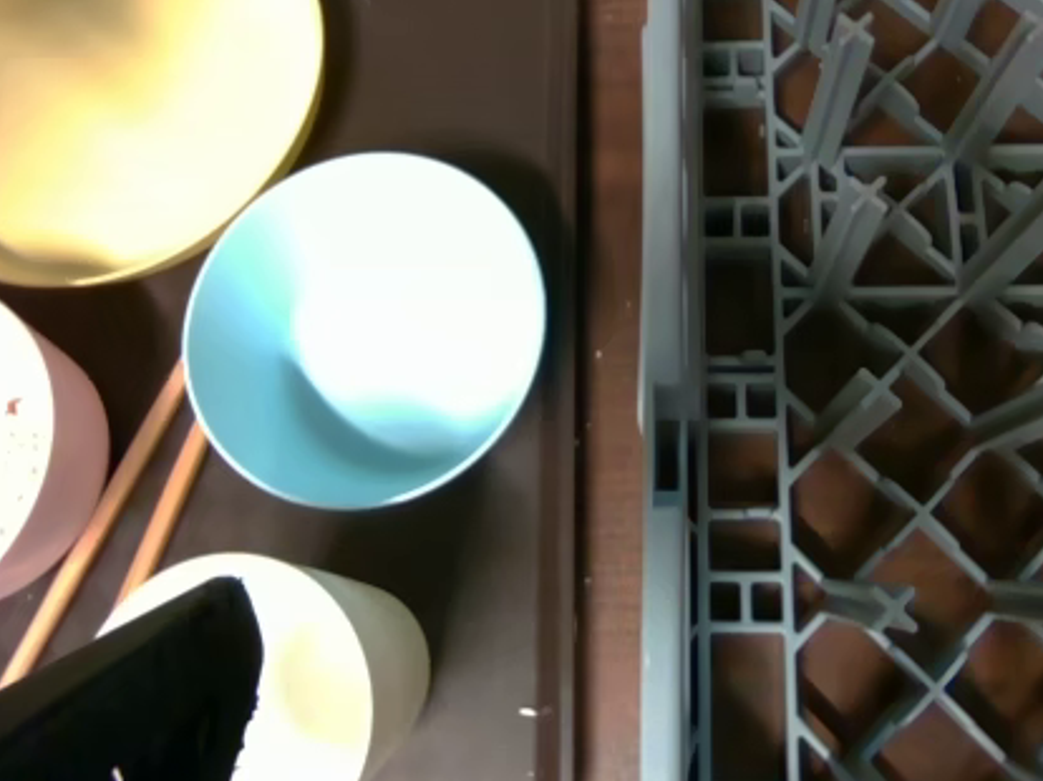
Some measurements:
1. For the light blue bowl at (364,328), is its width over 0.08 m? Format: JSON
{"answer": true}
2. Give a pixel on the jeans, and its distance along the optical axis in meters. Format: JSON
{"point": null, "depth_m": null}
